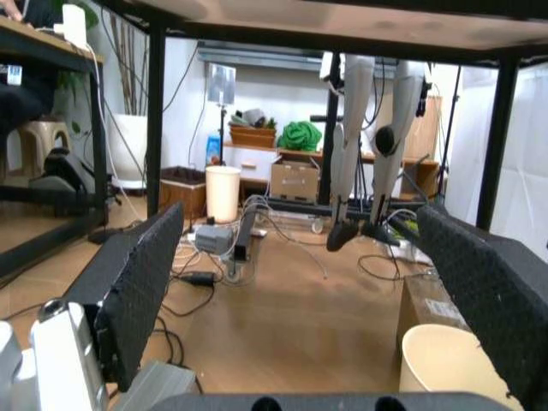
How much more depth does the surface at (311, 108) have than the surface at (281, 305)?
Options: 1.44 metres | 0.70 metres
1.44 metres

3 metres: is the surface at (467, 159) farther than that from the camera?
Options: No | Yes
No

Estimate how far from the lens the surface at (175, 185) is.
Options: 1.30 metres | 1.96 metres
1.96 metres

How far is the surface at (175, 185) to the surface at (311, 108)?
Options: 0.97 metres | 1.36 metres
1.36 metres

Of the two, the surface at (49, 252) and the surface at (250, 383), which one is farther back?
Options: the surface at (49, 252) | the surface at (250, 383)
the surface at (49, 252)

